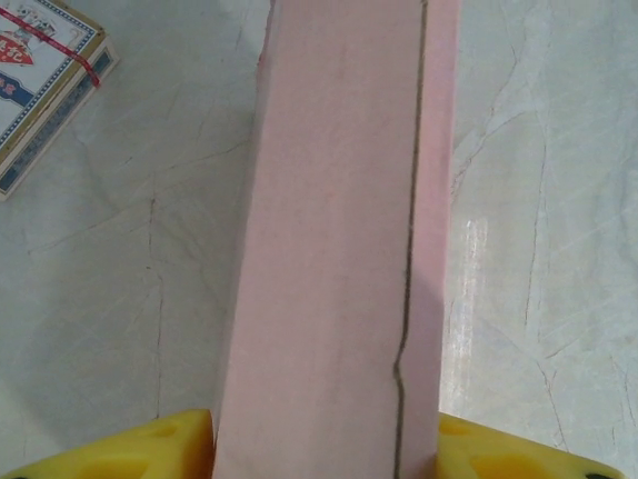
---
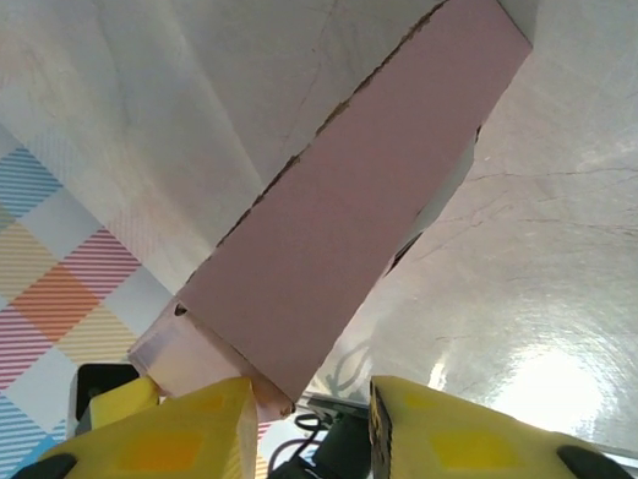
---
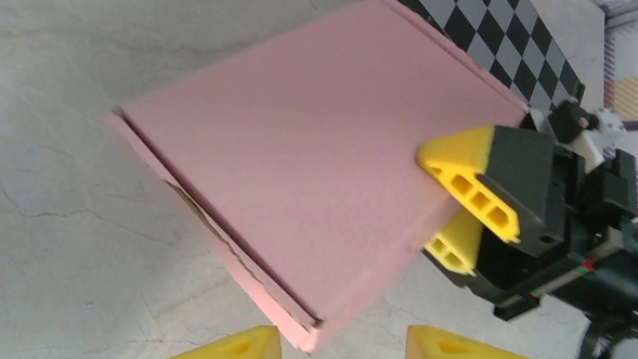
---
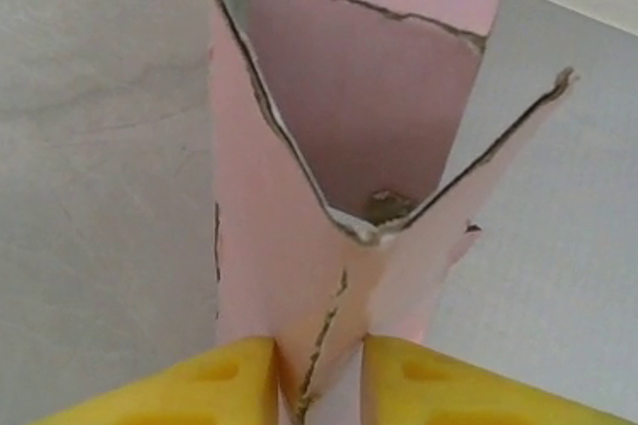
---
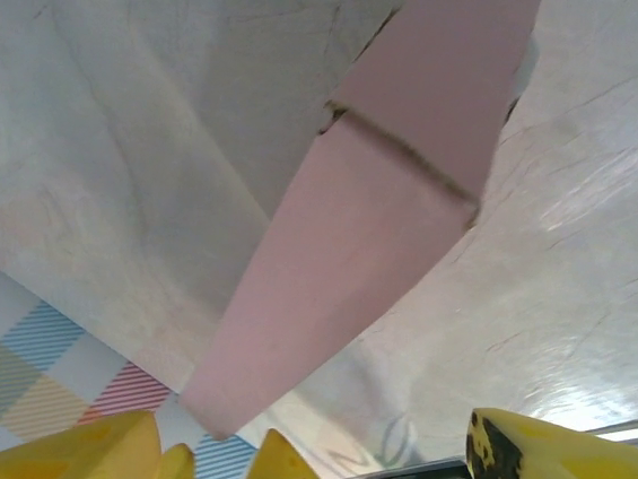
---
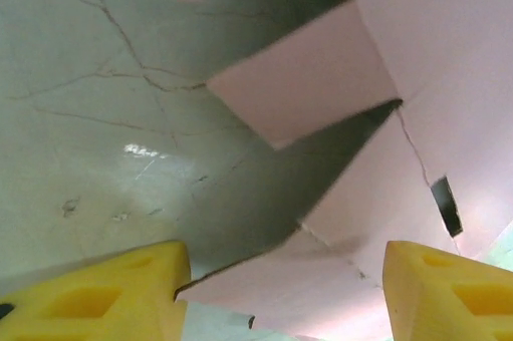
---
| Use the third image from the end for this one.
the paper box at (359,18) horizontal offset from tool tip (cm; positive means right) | 0.4 |
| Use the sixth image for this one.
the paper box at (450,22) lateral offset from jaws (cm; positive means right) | 4.0 |
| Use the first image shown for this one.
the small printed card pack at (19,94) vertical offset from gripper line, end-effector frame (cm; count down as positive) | -5.8 |
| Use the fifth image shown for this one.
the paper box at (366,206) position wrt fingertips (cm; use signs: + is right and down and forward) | [0.9, -4.7, 0.7] |
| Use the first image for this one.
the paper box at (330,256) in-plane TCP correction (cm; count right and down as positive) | [0.4, -4.5] |
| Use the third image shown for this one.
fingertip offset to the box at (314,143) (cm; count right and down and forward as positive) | [-1.3, -0.1, 12.7] |
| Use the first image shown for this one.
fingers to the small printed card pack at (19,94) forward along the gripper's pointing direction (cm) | 13.0 |
